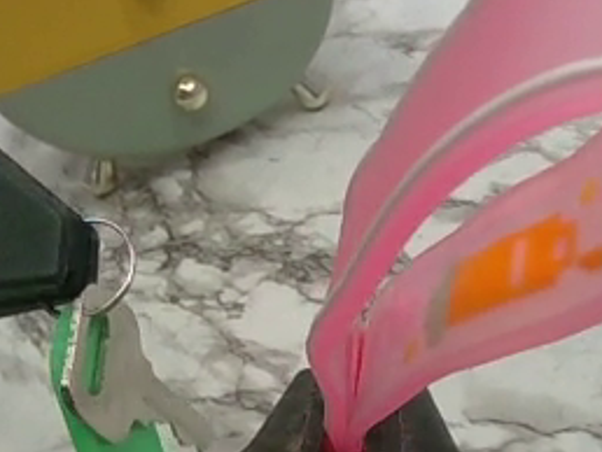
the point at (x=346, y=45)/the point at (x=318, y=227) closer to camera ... point at (x=318, y=227)
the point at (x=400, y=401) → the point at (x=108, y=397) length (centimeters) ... 6
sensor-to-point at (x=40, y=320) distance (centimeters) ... 54
